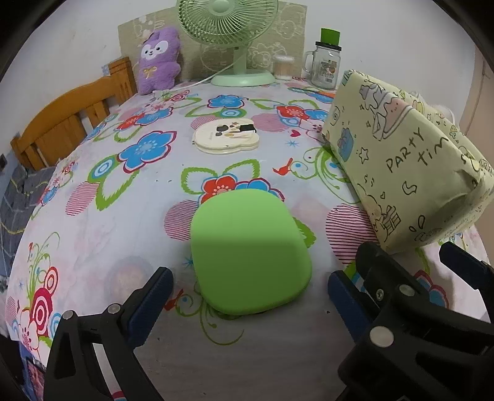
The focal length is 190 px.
The green rounded case located at (250, 250) and the small cotton swab container located at (282, 66): which is further from the camera?
A: the small cotton swab container B: the green rounded case
Answer: A: the small cotton swab container
How wide is the green rounded case located at (250, 250) where the fingers would close on it?
A: 7.5 centimetres B: 3.6 centimetres
Answer: A: 7.5 centimetres
Any idea how far the green rounded case located at (250, 250) is from the small cotton swab container located at (282, 66)?
A: 21.3 centimetres B: 54.1 centimetres C: 13.4 centimetres D: 34.0 centimetres
Answer: B: 54.1 centimetres
